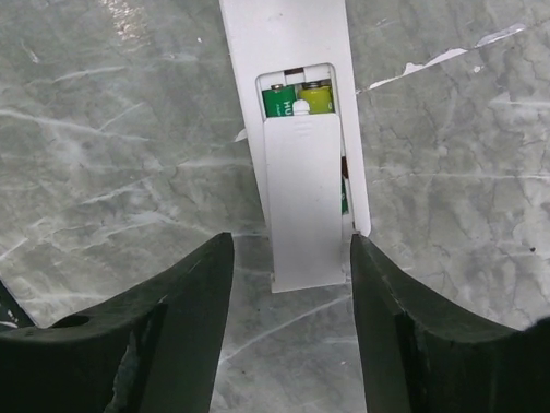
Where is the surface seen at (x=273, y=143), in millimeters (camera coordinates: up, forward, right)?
(19, 131, 0)

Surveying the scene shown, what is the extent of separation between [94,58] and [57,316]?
0.10 metres

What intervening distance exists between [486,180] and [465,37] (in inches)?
2.20

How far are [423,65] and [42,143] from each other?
135 mm

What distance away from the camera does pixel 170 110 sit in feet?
0.49

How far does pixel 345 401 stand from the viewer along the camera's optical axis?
203 millimetres

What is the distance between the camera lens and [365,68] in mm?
146

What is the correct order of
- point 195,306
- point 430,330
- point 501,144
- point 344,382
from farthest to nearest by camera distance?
1. point 344,382
2. point 501,144
3. point 195,306
4. point 430,330

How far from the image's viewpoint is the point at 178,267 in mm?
113

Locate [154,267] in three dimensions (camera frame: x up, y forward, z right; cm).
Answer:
(-2.3, 17.1, -4.7)

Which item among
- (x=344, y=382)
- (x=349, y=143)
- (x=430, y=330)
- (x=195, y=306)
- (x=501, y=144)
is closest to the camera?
(x=430, y=330)

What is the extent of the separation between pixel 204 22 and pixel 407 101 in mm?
75

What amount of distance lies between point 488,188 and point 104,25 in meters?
0.15

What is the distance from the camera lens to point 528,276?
182 millimetres

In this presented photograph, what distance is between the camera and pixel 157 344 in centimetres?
7.9

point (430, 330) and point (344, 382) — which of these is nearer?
point (430, 330)

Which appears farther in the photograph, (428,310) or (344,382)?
(344,382)

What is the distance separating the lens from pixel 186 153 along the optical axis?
0.506 feet

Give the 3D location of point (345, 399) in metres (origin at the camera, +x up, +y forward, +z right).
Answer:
(-0.091, 0.202, 0.033)

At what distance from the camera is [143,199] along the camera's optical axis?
0.16 m

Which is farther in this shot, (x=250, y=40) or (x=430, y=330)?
(x=250, y=40)

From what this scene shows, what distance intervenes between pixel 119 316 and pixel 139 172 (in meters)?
0.08

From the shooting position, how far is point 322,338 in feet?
0.62
